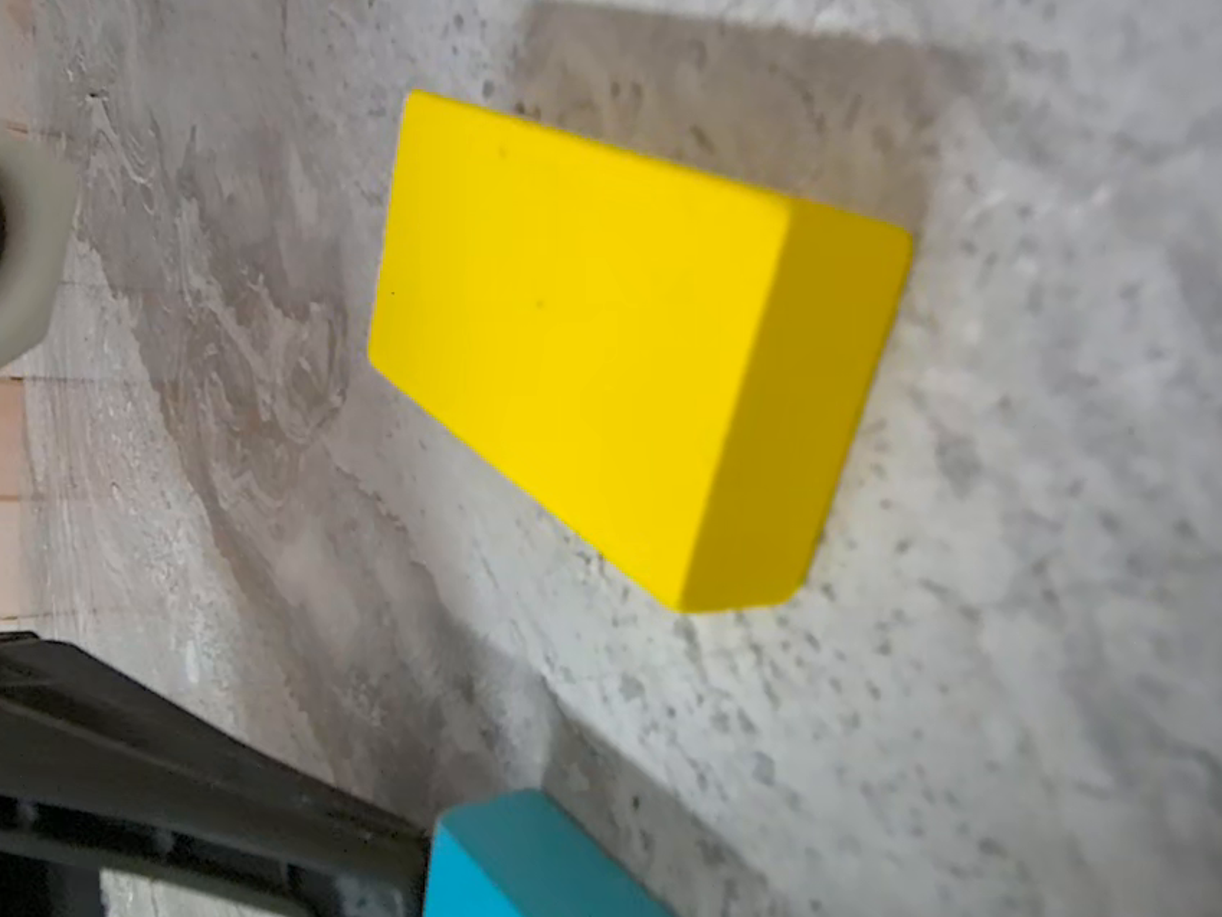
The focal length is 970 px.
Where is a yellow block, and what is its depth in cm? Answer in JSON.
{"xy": [636, 318], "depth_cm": 7.8}
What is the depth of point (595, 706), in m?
0.108
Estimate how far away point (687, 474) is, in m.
0.074
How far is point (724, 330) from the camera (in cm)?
7.0
